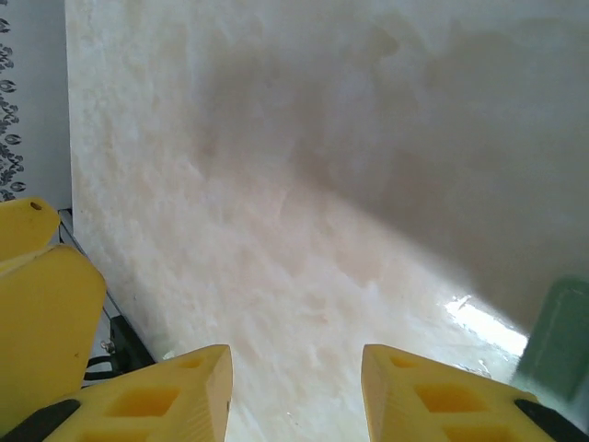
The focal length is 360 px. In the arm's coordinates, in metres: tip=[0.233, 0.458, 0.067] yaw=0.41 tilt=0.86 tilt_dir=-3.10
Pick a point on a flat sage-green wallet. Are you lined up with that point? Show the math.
Flat sage-green wallet: at (557, 341)
Where the gripper would land if lowered straight down: (403, 306)
Error right in the picture: about 0.046 m
Error up in the picture: about 0.006 m (as if seen from straight overhead; perspective puts the point's pixel below the landing spot)
Picture right, in the arm's axes = (cos(yaw), sin(yaw)) = (cos(0.41), sin(0.41)) = (0.917, 0.399)
Picture up, in the arm's axes = (-sin(yaw), cos(yaw)) = (-0.399, 0.917)
Move = error right * picture right + error up * picture up = 0.046 * (0.917, 0.399) + 0.006 * (-0.399, 0.917) = (0.040, 0.024) m
New position = tip + move = (0.233, 0.458) + (0.040, 0.024) = (0.273, 0.482) m
Distance to move = sqrt(0.040^2 + 0.024^2) = 0.047 m
Lined up (within 0.02 m)? 0.047 >= 0.02, so no
